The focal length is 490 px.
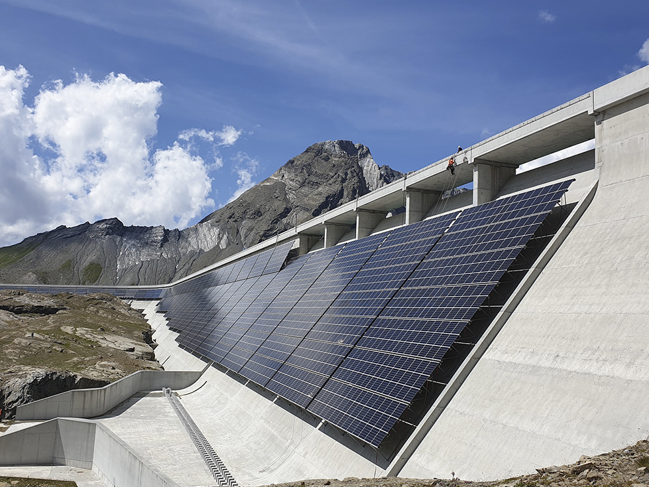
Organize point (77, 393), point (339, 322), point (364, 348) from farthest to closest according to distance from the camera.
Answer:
point (77, 393) > point (339, 322) > point (364, 348)

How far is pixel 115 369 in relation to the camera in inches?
1593

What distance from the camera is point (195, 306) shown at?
6614 cm

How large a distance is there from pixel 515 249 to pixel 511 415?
6666mm

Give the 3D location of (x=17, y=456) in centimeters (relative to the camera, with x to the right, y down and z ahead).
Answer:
(-1616, 1119, 2513)

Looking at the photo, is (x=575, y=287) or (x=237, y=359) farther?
(x=237, y=359)

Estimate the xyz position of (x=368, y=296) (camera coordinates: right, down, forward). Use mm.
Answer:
(2139, 2600, 24026)

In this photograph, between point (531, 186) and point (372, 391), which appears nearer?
point (372, 391)

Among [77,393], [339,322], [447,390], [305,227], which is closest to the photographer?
[447,390]

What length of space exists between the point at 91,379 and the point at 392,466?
1133 inches

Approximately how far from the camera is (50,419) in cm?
2852

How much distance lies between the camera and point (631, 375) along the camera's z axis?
1197cm

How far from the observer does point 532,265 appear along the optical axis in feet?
57.5

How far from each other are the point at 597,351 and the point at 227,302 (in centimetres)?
4299

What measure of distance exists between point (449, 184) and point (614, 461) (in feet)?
80.5

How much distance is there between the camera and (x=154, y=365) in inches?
1874

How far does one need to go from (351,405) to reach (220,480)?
6.52 metres

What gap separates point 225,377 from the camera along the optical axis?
33347 millimetres

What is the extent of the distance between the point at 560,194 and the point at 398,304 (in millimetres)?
7743

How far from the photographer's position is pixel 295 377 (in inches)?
895

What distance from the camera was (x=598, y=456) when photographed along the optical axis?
9.60 meters

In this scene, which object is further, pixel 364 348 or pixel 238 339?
pixel 238 339

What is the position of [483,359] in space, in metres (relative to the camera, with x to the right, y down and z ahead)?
(5.12, 3.73, 15.89)
